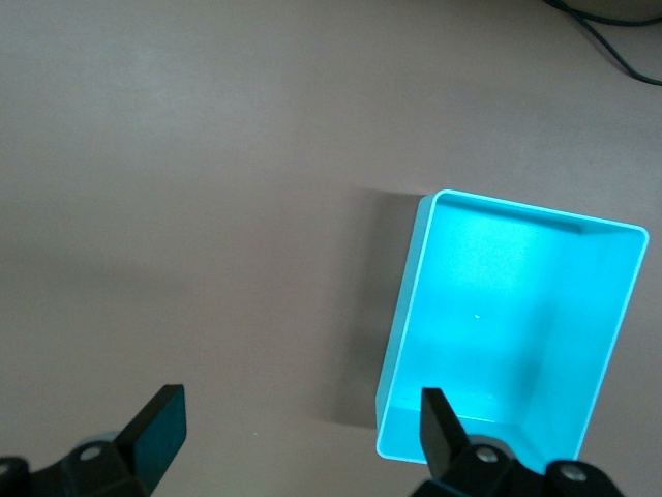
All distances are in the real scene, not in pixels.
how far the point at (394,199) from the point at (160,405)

42.8 centimeters.

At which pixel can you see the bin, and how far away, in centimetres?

(518,320), 55.0 centimeters

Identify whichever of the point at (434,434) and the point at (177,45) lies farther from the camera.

The point at (177,45).

